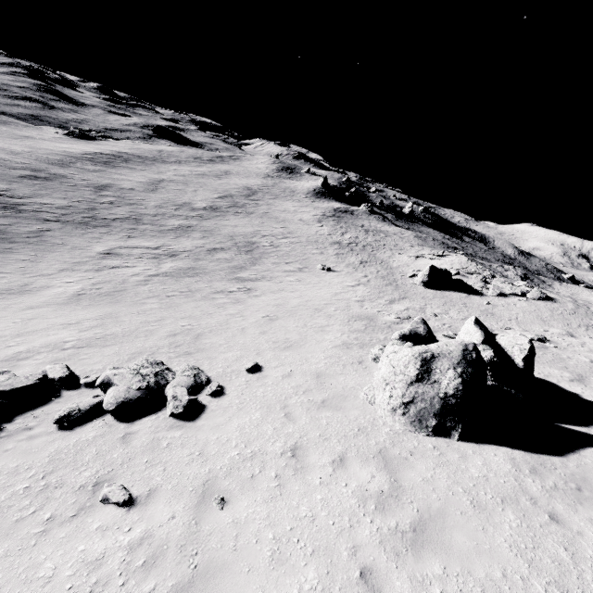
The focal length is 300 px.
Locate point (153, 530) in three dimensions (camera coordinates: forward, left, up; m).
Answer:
(5.26, 2.54, -4.15)

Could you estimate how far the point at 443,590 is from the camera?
458cm

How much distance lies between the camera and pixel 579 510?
6.12 metres

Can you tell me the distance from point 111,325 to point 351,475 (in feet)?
41.3

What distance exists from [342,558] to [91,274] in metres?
22.8

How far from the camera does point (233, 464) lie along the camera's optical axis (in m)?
6.79

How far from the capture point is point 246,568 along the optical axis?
4.74 m

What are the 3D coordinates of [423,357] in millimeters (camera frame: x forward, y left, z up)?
(8953, -3847, -1833)

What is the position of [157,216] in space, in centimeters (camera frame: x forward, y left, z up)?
(3897, 1833, 1053)

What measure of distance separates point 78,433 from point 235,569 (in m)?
5.37

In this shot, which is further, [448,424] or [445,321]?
[445,321]

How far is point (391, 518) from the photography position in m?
5.71

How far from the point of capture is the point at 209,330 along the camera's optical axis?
1452 centimetres

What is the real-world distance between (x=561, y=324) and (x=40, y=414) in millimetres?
30291

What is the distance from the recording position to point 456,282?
2988 centimetres

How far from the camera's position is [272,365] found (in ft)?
38.1

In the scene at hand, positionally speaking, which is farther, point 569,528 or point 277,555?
point 569,528

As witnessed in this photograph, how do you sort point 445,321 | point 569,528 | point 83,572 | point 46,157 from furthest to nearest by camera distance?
point 46,157
point 445,321
point 569,528
point 83,572

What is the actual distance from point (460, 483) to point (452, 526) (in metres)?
1.24

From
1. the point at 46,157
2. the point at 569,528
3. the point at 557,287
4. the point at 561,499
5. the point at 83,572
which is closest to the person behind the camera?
the point at 83,572

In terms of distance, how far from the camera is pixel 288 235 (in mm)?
43312

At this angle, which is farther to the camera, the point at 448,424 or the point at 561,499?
the point at 448,424

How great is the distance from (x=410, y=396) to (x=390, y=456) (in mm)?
1902
